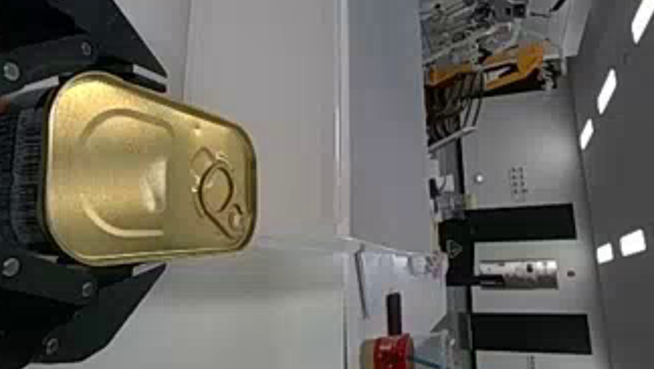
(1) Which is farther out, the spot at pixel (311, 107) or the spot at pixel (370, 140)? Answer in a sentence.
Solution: The more distant is the spot at pixel (370, 140).
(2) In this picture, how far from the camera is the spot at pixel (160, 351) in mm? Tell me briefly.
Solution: 210 millimetres.
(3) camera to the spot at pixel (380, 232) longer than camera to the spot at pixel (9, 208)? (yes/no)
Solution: yes
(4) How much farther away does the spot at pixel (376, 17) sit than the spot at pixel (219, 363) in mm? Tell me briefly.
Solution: 241 millimetres farther.
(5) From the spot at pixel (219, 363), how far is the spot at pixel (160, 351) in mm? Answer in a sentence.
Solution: The distance is about 49 millimetres.
